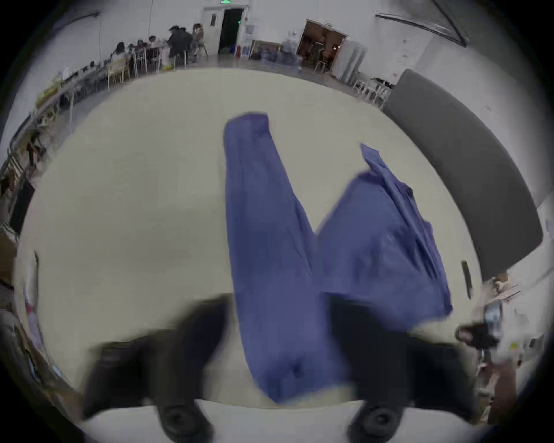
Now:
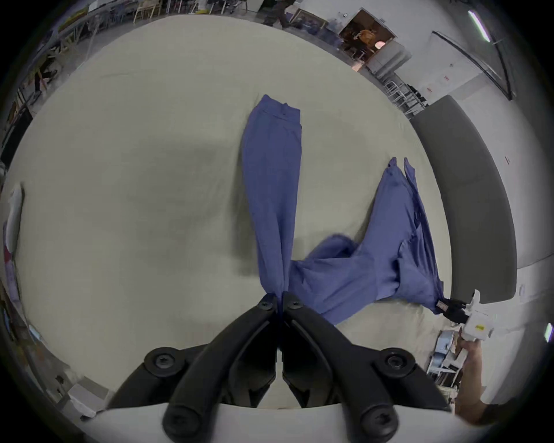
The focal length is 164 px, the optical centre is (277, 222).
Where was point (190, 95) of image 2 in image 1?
[150, 162]
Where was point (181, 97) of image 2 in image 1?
[143, 165]
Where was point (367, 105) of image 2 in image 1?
[330, 113]
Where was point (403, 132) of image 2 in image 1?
[377, 126]
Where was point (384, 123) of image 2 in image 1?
[353, 124]
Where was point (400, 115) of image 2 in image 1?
[371, 111]
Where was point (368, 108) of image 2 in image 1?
[331, 115]
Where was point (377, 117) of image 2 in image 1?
[344, 121]
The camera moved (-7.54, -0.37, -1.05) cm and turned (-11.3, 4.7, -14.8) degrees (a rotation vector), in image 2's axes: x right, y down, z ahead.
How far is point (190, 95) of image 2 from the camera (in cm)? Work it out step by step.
Same point in image 1: (150, 162)
Lens distortion: too large to triangulate
Depth by eye ≈ 21.2 cm
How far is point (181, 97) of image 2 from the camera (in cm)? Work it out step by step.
Same point in image 1: (143, 165)
Lens distortion: too large to triangulate
Depth by eye ≈ 20.4 cm
